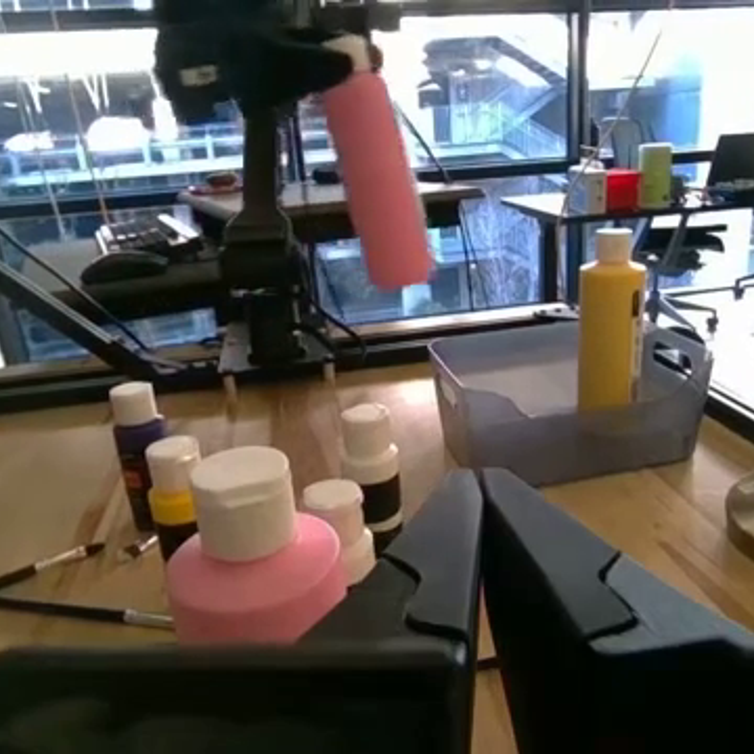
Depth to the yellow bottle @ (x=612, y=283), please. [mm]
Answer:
480 mm.
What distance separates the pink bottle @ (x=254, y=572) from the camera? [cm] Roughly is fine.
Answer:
18 cm.
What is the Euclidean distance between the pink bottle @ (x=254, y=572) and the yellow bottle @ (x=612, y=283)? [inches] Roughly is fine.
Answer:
14 in.
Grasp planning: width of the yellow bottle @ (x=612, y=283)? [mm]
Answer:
43 mm.
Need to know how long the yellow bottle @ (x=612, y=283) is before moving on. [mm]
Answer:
131 mm.
